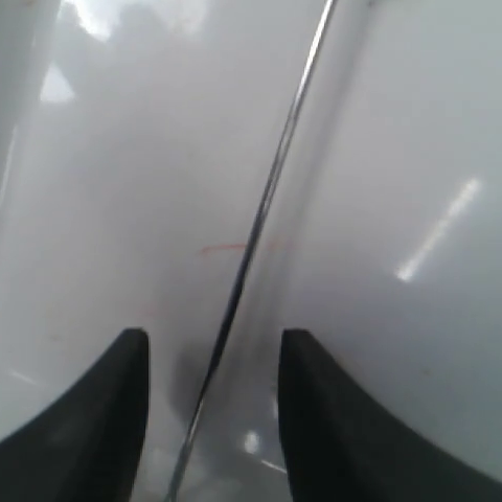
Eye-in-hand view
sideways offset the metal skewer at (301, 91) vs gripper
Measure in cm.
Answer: Right by 2.0 cm.
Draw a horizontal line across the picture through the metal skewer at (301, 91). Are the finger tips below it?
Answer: Yes.
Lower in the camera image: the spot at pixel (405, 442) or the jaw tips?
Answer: The spot at pixel (405, 442).
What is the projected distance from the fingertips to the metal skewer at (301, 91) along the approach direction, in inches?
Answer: 0.8 in.
